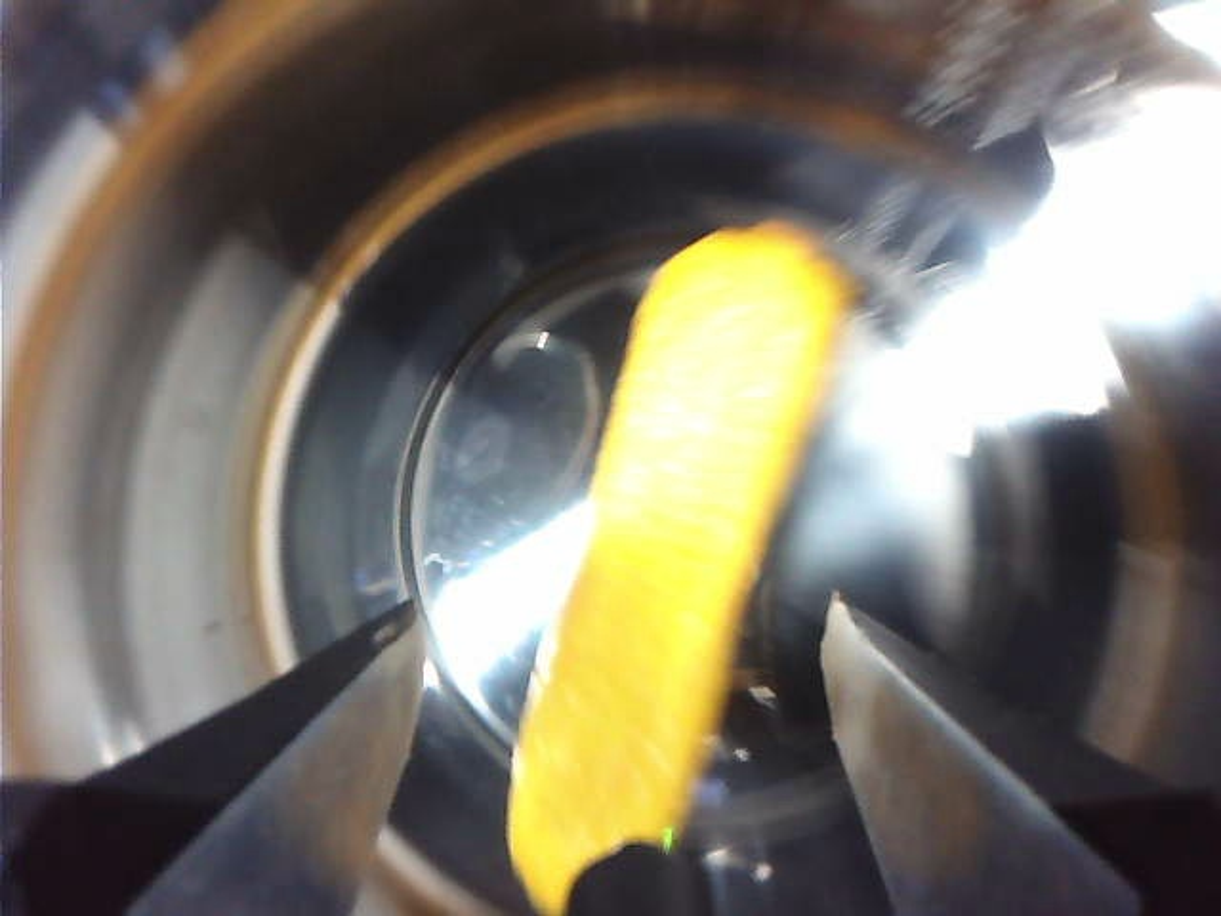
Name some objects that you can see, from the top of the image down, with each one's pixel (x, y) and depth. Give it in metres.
shiny metal pot: [882, 275], 0.181 m
yellow sponge: [720, 388], 0.150 m

